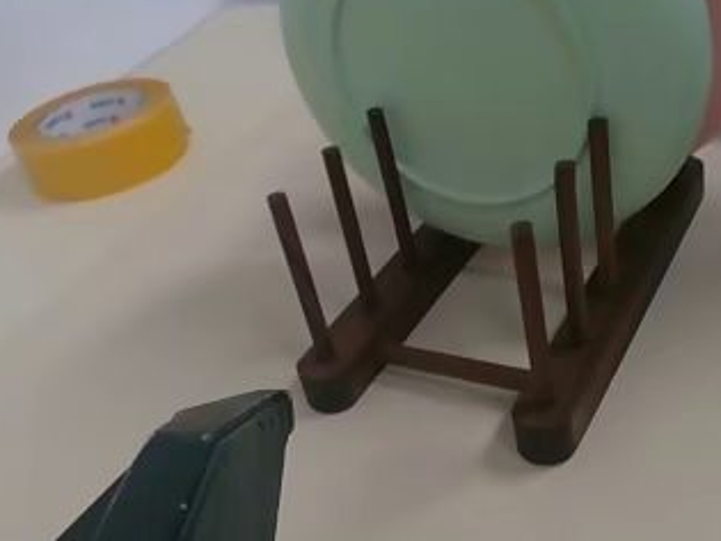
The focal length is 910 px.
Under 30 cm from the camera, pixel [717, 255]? no
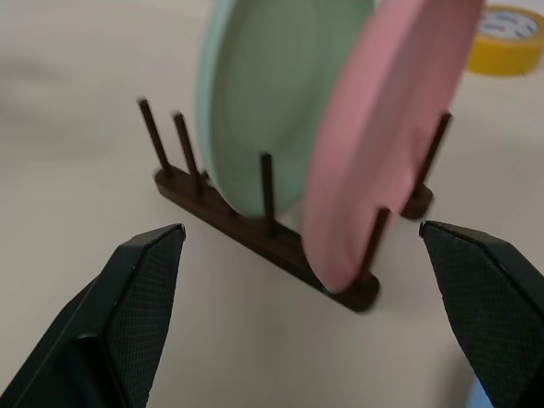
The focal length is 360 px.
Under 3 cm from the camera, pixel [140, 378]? no
